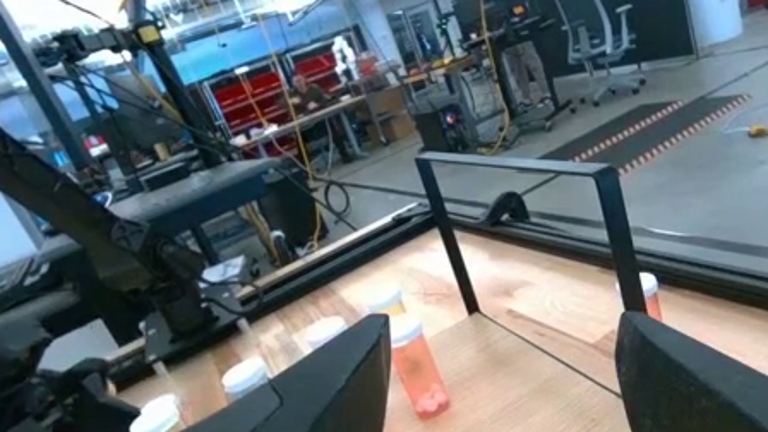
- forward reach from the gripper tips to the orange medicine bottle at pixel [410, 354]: 20.9 cm
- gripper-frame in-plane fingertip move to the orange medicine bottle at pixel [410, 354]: left by 3.8 cm, down by 13.4 cm
